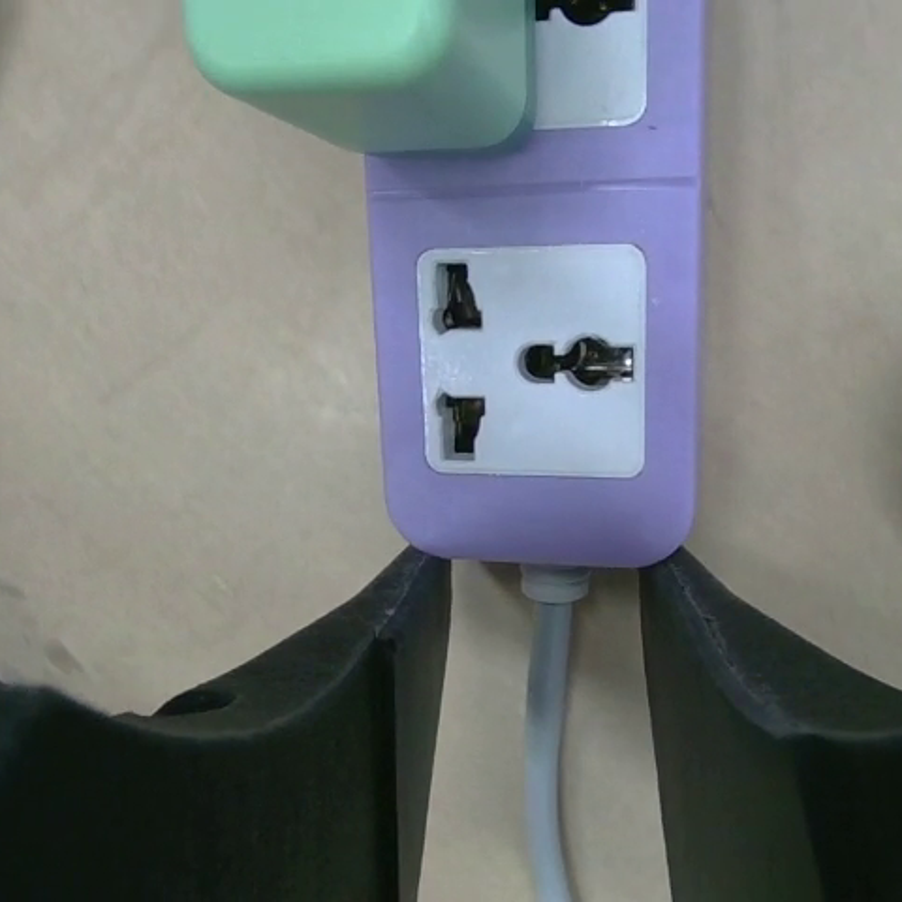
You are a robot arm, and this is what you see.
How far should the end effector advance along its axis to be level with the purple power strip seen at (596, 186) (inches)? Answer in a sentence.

Along the tool axis, the purple power strip seen at (596, 186) sits beyond the tool tip by 0.4 inches.

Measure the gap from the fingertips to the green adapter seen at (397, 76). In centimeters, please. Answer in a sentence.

From the fingertips, the distance to the green adapter seen at (397, 76) comes to 9.4 centimeters.

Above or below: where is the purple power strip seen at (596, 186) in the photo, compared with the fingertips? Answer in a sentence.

In the photo, the purple power strip seen at (596, 186) is above the fingertips.

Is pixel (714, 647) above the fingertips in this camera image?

No.

